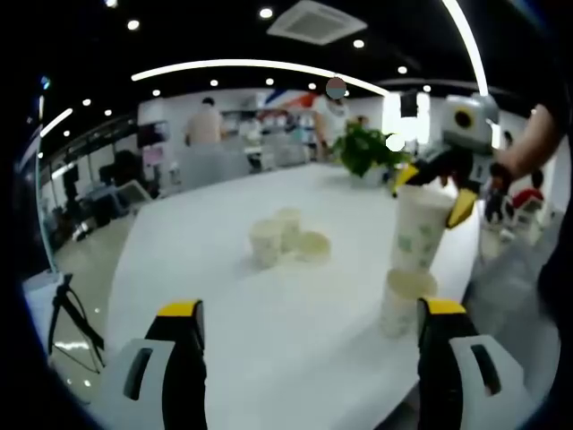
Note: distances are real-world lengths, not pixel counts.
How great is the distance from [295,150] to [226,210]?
2.364 m

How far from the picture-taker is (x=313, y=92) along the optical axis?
540.9 centimetres

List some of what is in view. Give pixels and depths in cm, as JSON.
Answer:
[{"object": "white table", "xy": [224, 305], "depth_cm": 28.8}, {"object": "standing cup", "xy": [401, 300], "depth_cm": 18.3}, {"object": "patterned cup", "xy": [420, 235], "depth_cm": 15.5}, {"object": "green plant", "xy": [363, 149], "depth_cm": 74.1}]

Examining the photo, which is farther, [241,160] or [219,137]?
[219,137]

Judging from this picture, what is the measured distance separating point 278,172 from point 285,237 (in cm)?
89.4

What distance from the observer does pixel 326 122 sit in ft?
4.856

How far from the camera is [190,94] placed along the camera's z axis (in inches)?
135.58

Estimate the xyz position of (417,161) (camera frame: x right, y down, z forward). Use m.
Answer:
(0.144, -0.076, 0.208)

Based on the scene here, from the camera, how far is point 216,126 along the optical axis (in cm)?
209.7

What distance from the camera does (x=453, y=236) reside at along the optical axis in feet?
1.470

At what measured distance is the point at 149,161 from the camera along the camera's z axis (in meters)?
2.080

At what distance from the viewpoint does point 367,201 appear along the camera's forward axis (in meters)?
0.712

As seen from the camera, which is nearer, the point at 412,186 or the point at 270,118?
the point at 412,186

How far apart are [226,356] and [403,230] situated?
0.903ft

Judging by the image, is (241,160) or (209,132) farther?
(209,132)

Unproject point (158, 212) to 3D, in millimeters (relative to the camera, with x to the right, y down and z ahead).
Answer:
(-676, -35, 685)

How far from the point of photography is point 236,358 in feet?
0.655

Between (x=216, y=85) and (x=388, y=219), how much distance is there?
5493 mm
